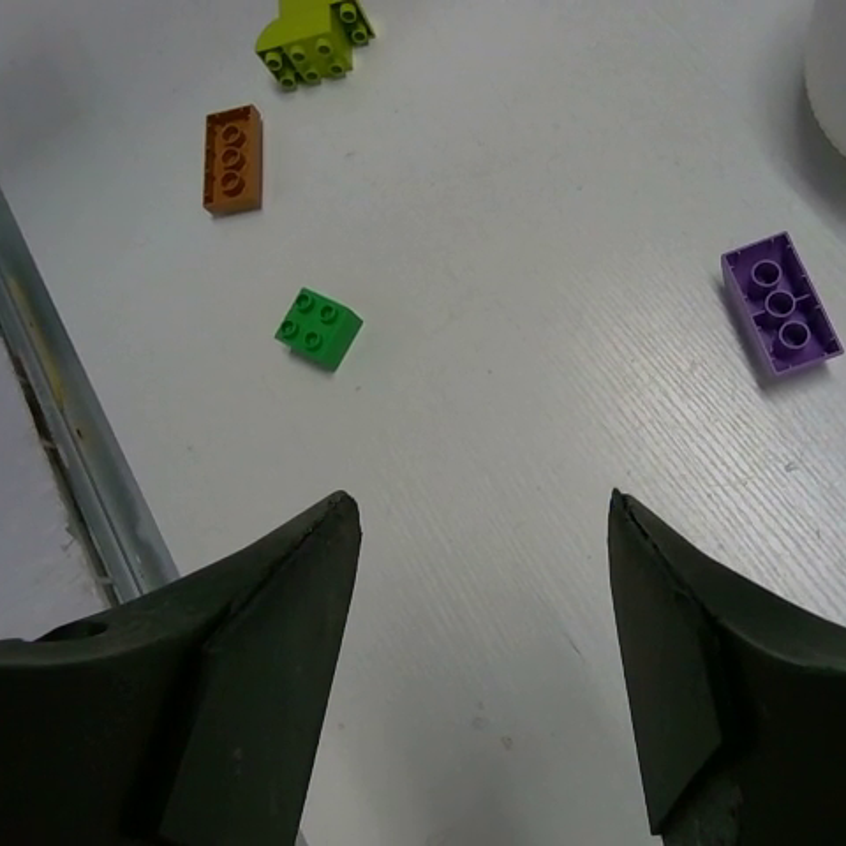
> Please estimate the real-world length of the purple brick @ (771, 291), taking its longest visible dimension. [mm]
63 millimeters
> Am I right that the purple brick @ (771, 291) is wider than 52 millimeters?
no
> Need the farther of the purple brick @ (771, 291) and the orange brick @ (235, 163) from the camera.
the orange brick
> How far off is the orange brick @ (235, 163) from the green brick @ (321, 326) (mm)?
130 millimeters
